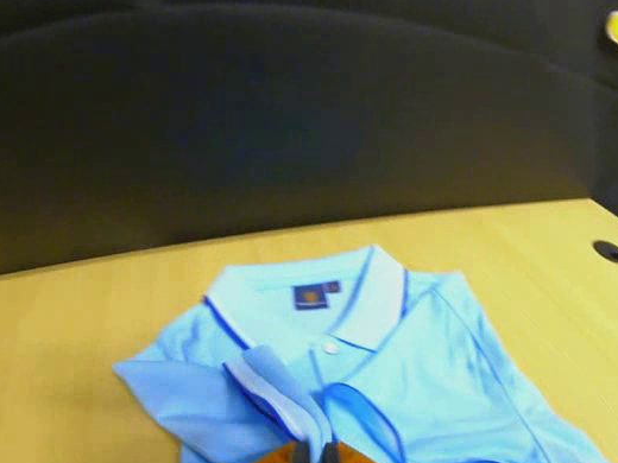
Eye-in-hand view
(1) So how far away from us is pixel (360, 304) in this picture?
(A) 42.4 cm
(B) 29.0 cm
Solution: B
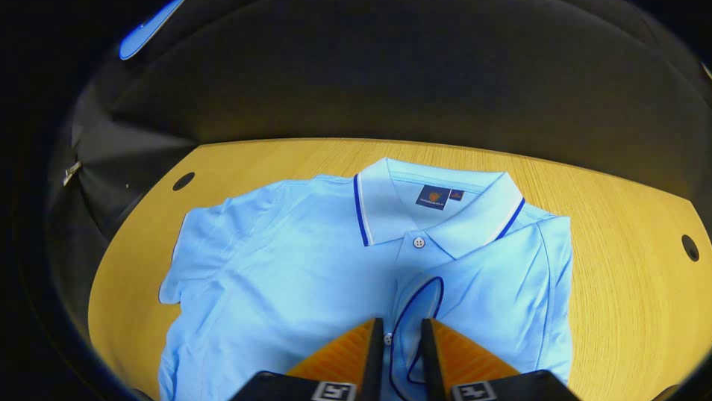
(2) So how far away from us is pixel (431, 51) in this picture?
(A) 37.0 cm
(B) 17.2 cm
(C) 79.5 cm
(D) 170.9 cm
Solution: B
